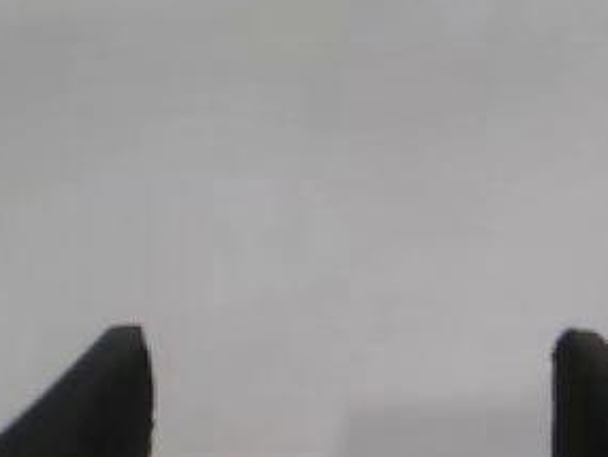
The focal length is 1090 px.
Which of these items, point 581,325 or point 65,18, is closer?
point 581,325

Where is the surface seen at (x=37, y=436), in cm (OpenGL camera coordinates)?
(-2.3, -1.8, -9.8)

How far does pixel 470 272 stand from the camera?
1.131 feet

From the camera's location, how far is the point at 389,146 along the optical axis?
358mm

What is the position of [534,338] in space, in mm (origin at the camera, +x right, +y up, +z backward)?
(71, -34, -337)

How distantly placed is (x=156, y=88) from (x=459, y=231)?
0.115 meters

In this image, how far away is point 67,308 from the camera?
1.191ft

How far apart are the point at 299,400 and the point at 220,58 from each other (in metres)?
0.118

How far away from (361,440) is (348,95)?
11.1 cm

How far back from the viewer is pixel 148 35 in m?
0.380

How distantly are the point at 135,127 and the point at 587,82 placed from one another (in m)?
0.152

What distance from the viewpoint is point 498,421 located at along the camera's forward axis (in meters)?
0.334

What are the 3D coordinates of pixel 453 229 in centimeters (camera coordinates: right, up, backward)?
(4.8, 0.0, -34.8)

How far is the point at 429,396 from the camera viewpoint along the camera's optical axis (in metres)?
0.339

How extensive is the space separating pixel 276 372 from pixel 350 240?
0.155 ft

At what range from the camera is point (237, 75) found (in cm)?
37.1

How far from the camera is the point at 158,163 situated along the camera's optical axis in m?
0.369

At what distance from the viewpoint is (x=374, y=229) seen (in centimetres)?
35.2

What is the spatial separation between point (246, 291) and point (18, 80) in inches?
4.41
